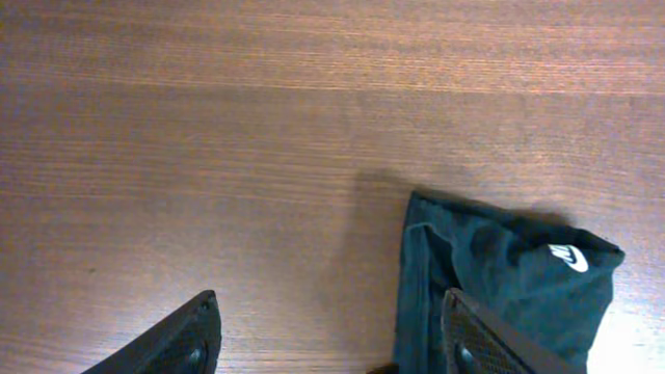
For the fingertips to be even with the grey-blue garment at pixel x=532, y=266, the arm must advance 142 mm.
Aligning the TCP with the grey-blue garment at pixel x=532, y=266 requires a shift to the right.
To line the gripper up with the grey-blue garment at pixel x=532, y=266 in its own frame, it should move 159 mm right and 102 mm down.
